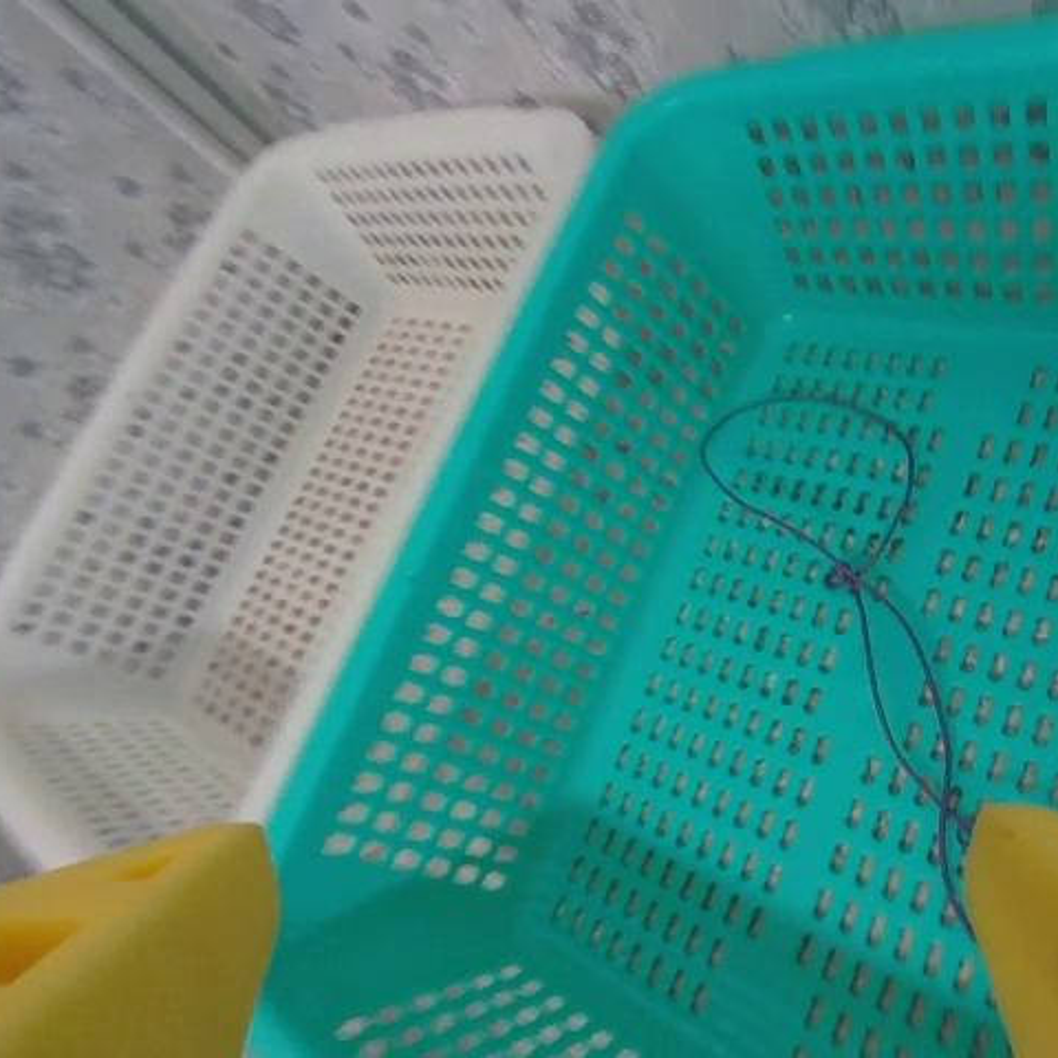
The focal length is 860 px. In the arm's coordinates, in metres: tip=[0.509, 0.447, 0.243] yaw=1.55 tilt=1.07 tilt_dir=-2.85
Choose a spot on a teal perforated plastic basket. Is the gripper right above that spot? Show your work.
Teal perforated plastic basket: at (560, 552)
Where the gripper would land: (979, 970)
Error right in the picture ≈ -0.106 m
Error up in the picture ≈ 0.143 m
Picture right, in the arm's axes = (cos(yaw), sin(yaw)) = (cos(1.55), sin(1.55)) = (0.021, 1.000)
Picture up, in the arm's axes = (-sin(yaw), cos(yaw)) = (-1.000, 0.021)
Move = error right × picture right + error up × picture up = -0.106 × (0.021, 1.000) + 0.143 × (-1.000, 0.021) = (-0.145, -0.103) m
New position = tip + move = (0.509, 0.447) + (-0.145, -0.103) = (0.364, 0.344) m
Length of the move = √((-0.145)² + (-0.103)²) = 0.178 m
Lined up (within 0.02 m)? 0.178 ≥ 0.02, so no
